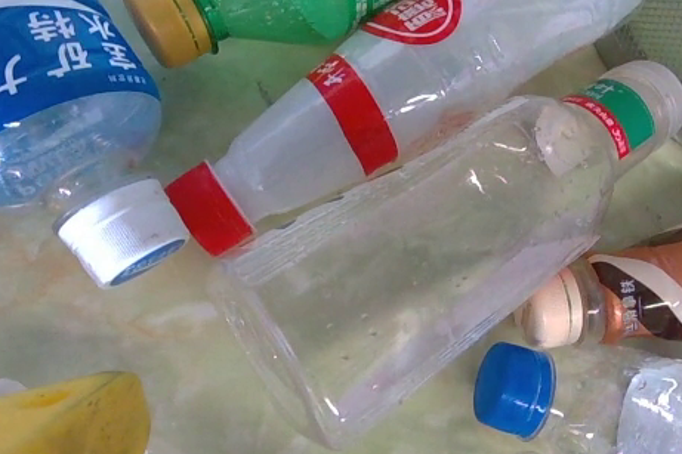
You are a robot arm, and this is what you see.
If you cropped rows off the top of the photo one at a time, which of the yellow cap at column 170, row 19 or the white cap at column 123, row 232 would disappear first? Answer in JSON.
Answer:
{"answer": "the yellow cap"}
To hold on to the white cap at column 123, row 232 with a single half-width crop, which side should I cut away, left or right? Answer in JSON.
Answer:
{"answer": "right"}
